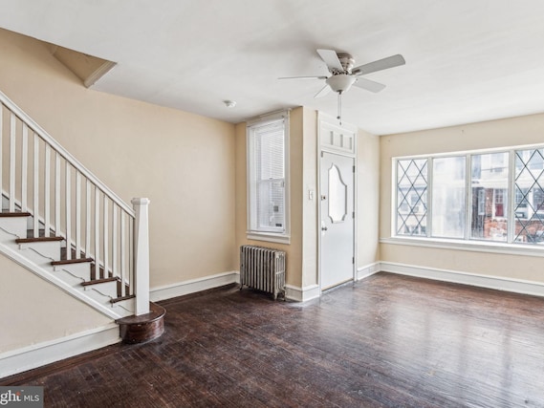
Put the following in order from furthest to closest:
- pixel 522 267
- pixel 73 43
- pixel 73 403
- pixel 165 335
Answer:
pixel 522 267 → pixel 165 335 → pixel 73 43 → pixel 73 403

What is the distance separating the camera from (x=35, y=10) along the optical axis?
6.96 ft

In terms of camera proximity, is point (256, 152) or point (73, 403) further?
point (256, 152)

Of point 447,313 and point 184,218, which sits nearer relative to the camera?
point 447,313

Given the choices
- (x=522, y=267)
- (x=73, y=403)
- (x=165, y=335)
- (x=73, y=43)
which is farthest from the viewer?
(x=522, y=267)

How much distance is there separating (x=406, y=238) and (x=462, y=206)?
43.0 inches

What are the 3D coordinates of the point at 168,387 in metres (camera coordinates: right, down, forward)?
(-0.78, 1.39, 2.28)

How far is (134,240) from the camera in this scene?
3.08m

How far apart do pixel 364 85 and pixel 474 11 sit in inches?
37.9

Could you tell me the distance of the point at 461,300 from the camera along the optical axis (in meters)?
4.08

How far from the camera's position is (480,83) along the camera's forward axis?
3.17 metres

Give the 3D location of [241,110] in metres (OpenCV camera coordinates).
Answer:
(-0.44, -1.35, 4.30)

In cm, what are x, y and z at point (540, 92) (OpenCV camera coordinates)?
(317, -132, 338)

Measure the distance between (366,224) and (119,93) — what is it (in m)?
4.42

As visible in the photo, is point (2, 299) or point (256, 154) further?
point (256, 154)

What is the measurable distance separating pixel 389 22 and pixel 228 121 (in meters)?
3.22

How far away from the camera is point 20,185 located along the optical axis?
127 inches

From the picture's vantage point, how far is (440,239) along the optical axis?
5232mm

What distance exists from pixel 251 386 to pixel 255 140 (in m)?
3.48

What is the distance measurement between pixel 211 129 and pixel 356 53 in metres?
2.76

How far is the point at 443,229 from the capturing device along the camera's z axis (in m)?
5.26

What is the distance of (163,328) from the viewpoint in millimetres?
3270

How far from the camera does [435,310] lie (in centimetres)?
374
